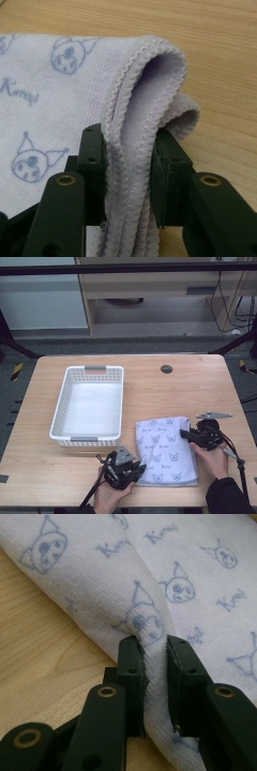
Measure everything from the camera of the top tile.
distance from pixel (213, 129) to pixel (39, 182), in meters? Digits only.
0.095
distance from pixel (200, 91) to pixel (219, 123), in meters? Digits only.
0.024
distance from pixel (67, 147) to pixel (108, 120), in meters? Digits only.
0.023
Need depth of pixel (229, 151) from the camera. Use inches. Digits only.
5.0
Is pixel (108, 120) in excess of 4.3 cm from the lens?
Yes.
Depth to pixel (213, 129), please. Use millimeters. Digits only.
134
